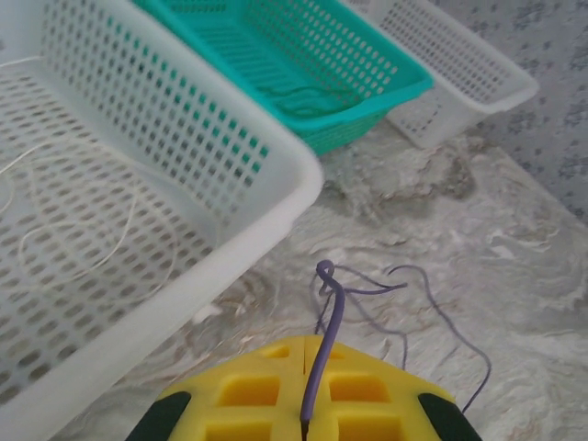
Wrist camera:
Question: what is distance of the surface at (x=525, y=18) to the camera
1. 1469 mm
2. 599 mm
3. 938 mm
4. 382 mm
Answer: 2. 599 mm

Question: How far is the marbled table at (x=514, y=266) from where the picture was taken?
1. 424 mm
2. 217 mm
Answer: 1. 424 mm

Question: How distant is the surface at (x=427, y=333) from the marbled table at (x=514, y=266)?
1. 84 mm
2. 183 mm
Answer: 2. 183 mm

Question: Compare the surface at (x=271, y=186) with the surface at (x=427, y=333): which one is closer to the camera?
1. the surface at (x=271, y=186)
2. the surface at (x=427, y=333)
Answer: 1. the surface at (x=271, y=186)

